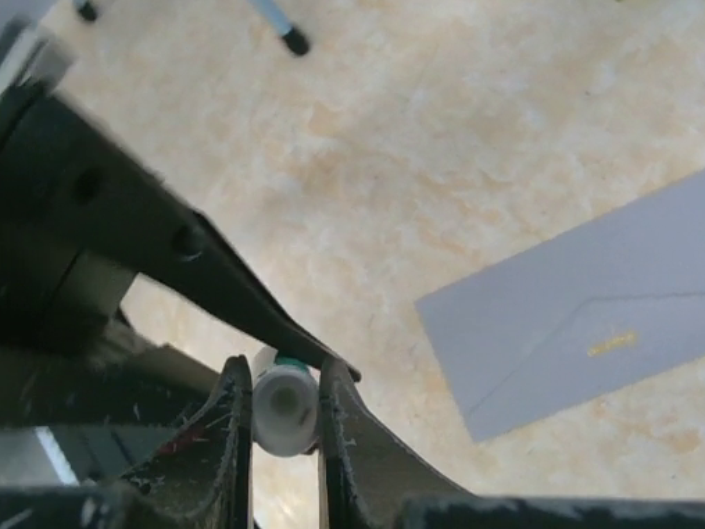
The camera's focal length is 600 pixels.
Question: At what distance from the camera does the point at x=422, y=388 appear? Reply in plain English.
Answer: 17.4in from the camera.

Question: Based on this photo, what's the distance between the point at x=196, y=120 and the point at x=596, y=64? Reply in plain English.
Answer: About 13.1in, straight-line.

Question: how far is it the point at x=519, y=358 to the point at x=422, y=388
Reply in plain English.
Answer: Around 2.8in.

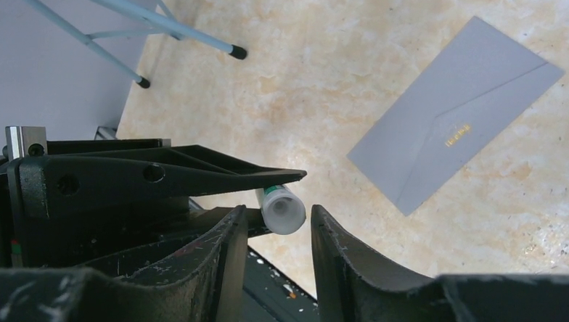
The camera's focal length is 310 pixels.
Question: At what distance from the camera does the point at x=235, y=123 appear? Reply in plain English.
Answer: 20.7in from the camera.

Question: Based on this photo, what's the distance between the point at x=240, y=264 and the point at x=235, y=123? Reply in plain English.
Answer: About 16.9in, straight-line.

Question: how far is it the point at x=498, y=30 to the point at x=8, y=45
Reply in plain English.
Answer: Around 28.7in.

